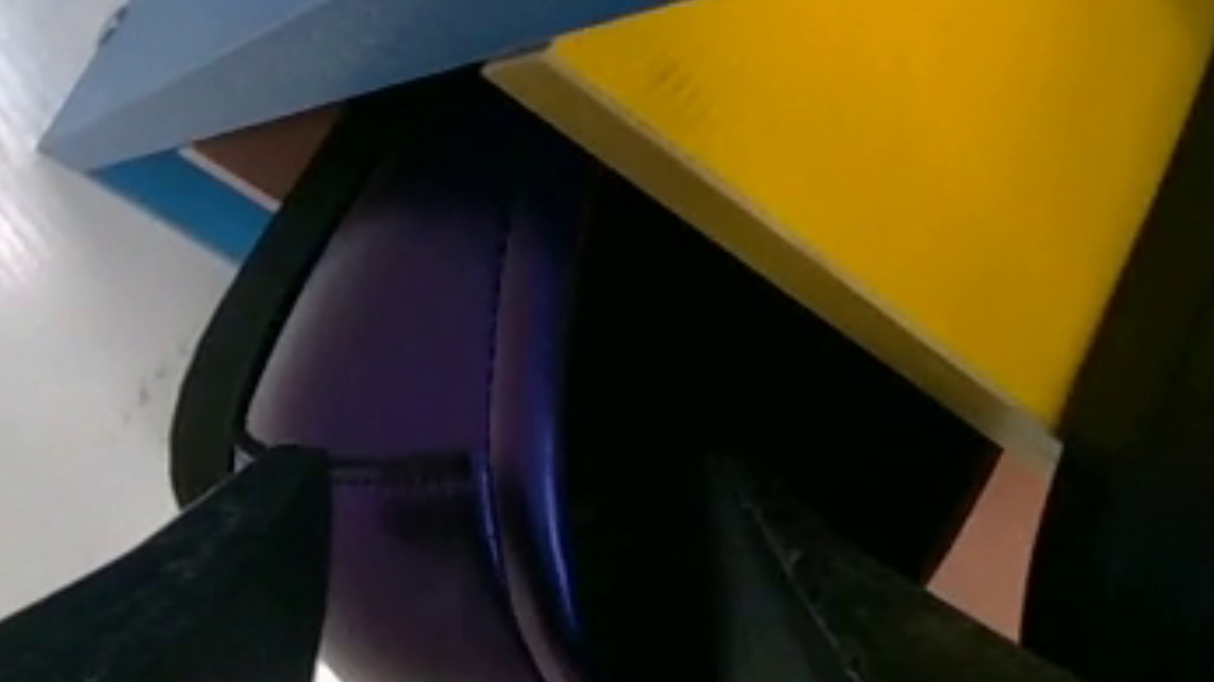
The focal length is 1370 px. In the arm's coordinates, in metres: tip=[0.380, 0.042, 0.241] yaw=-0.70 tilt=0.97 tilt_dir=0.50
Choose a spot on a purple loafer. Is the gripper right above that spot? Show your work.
Purple loafer: pixel (418, 344)
Where the gripper would land: (512, 476)
Gap right in the image ≈ -0.004 m
Gap up in the image ≈ 0.014 m
Image right, in the arm's axes = (cos(yaw), sin(yaw)) = (cos(-0.70), sin(-0.70)) = (0.765, -0.644)
Image up, in the arm's axes = (-sin(yaw), cos(yaw)) = (0.644, 0.765)
Move = gap right × image right + gap up × image up = -0.004 × (0.765, -0.644) + 0.014 × (0.644, 0.765) = (0.006, 0.013) m
New position = tip + move = (0.380, 0.042) + (0.006, 0.013) = (0.386, 0.055) m
Length of the move = √(0.006² + 0.013²) = 0.014 m
Lined up (within 0.02 m)? 0.014 < 0.02, so yes
